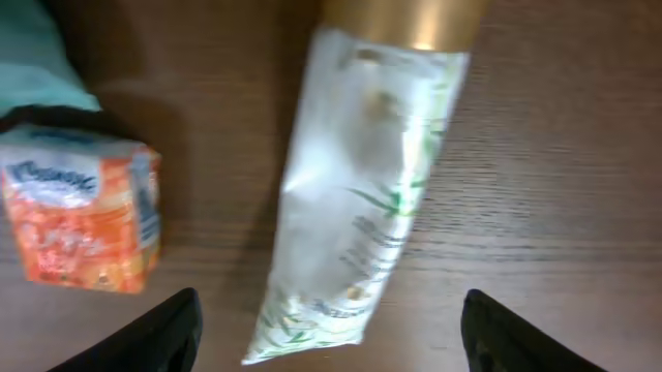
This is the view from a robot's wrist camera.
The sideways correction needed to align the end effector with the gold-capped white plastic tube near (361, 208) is 13 mm right.
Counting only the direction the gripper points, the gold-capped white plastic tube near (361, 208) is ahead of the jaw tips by 43 mm.
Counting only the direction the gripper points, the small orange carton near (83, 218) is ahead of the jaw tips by 52 mm.
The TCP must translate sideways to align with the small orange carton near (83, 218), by 106 mm left.
